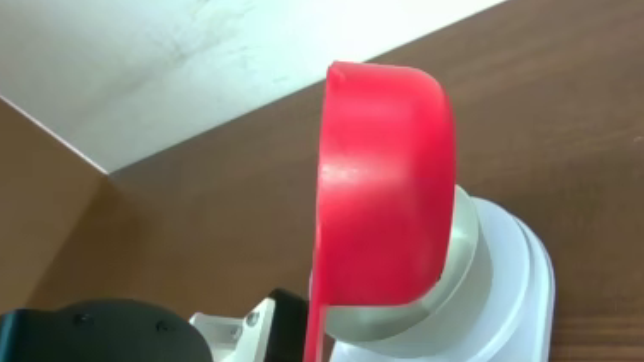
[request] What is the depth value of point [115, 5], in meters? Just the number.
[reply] 0.765
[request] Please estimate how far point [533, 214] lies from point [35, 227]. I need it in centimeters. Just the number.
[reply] 88.2
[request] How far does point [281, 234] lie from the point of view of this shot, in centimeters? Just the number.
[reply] 58.2
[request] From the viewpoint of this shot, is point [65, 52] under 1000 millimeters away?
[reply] Yes
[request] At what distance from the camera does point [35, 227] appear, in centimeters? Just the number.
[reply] 97.8
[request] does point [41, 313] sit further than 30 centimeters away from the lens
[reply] No
